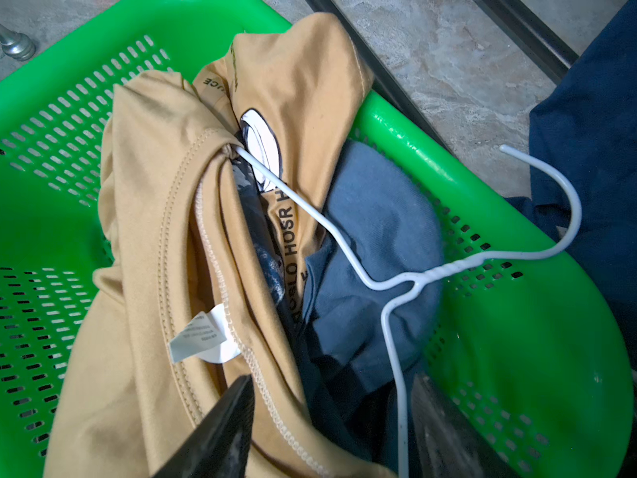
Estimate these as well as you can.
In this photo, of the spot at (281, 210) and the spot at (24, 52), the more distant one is the spot at (24, 52).
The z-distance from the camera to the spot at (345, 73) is 151 mm.
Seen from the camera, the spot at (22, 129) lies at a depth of 188 mm.
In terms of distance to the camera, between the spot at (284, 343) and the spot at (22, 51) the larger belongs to the spot at (22, 51).
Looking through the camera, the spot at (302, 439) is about 121 mm away.
